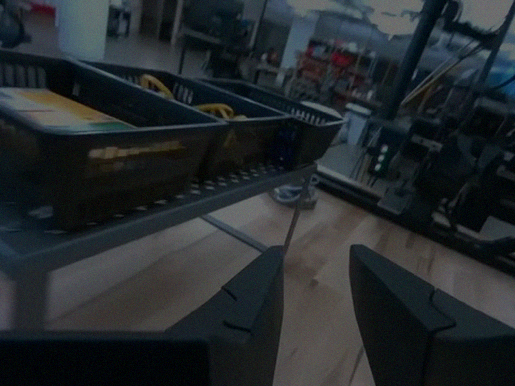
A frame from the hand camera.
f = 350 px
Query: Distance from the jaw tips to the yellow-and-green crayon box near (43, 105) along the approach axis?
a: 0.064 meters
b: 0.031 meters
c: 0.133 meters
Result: c: 0.133 meters
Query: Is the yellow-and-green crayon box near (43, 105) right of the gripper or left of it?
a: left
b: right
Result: a: left
